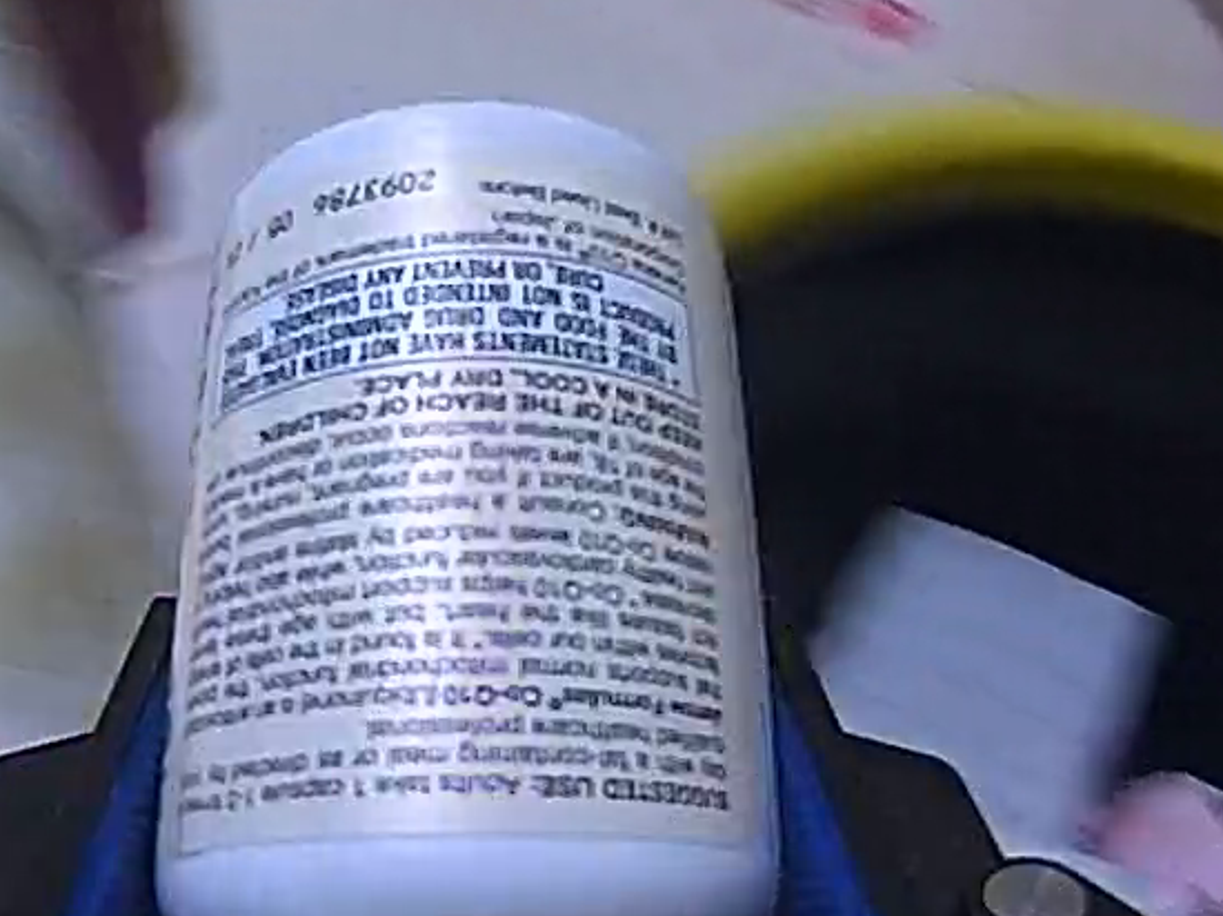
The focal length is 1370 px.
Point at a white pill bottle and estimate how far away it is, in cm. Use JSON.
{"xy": [468, 768], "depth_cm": 8.0}
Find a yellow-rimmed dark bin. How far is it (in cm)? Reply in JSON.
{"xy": [1184, 365], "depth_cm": 24.4}
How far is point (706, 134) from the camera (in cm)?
88.9
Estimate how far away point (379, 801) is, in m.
0.079
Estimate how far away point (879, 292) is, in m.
0.248
